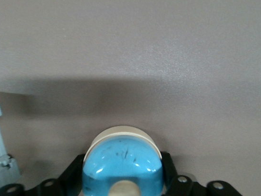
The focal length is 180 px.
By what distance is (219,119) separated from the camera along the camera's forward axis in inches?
5.88

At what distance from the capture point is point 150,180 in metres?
0.119

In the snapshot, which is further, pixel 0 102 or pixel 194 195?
pixel 0 102

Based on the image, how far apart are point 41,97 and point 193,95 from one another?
12.1 centimetres

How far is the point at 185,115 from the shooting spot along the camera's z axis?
0.487ft

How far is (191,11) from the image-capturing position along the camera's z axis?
0.463ft

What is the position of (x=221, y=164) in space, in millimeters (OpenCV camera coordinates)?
(77, 56, 153)

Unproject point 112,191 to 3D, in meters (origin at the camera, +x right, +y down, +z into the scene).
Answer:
(-0.011, 0.057, 0.112)

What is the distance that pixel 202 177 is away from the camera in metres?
0.153

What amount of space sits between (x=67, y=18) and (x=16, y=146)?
0.108m

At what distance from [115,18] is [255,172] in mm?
172

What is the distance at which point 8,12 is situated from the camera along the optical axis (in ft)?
0.454

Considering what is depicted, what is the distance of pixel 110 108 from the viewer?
0.147 metres

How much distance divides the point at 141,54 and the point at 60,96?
0.071 meters

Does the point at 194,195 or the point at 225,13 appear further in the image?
the point at 225,13

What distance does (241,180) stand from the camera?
154mm

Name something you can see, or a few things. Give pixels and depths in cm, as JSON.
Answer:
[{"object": "bell", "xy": [123, 170], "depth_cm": 11.6}]
